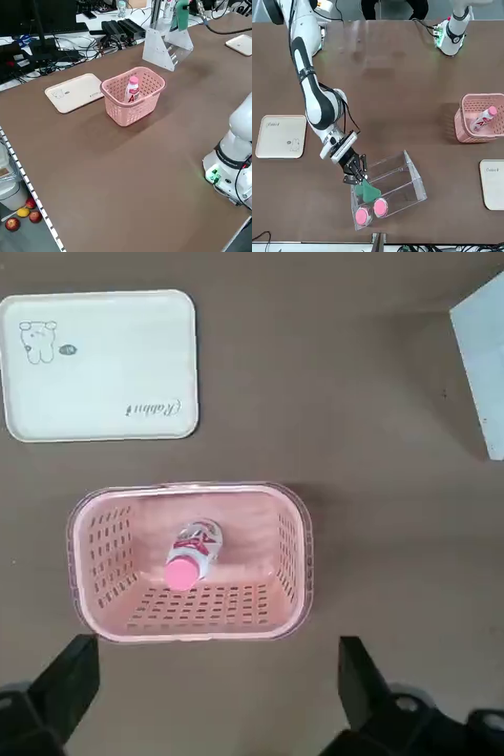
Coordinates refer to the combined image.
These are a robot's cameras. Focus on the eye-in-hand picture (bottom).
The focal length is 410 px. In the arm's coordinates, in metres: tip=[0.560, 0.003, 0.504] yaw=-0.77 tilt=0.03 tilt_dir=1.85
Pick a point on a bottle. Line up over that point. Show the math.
Bottle: pixel (191, 554)
Where the gripper would land: (250, 506)
Error right in the picture: about -0.064 m
Error up in the picture: about -0.038 m
Picture right, in the arm's axes = (cos(yaw), sin(yaw)) = (cos(-0.77), sin(-0.77)) = (0.718, -0.696)
Picture up, in the arm's axes = (-sin(yaw), cos(yaw)) = (0.696, 0.718)
Move = error right * picture right + error up * picture up = -0.064 * (0.718, -0.696) + (-0.038) * (0.696, 0.718) = (-0.072, 0.017) m
New position = tip + move = (0.560, 0.003) + (-0.072, 0.017) = (0.488, 0.020) m
Length of the move = sqrt((-0.072)^2 + 0.017^2) = 0.074 m
Already lined up (within 0.02 m)? 0.074 >= 0.02, so no
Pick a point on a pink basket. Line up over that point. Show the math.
Pink basket: pixel (190, 614)
Where the gripper would land: (250, 506)
Error right in the picture: about -0.082 m
Error up in the picture: about -0.144 m
Picture right, in the arm's axes = (cos(yaw), sin(yaw)) = (cos(-0.77), sin(-0.77)) = (0.718, -0.696)
Picture up, in the arm's axes = (-sin(yaw), cos(yaw)) = (0.696, 0.718)
Move = error right * picture right + error up * picture up = -0.082 * (0.718, -0.696) + (-0.144) * (0.696, 0.718) = (-0.159, -0.046) m
New position = tip + move = (0.560, 0.003) + (-0.159, -0.046) = (0.401, -0.043) m
Length of the move = sqrt((-0.159)^2 + (-0.046)^2) = 0.166 m
Already lined up (within 0.02 m)? 0.166 >= 0.02, so no
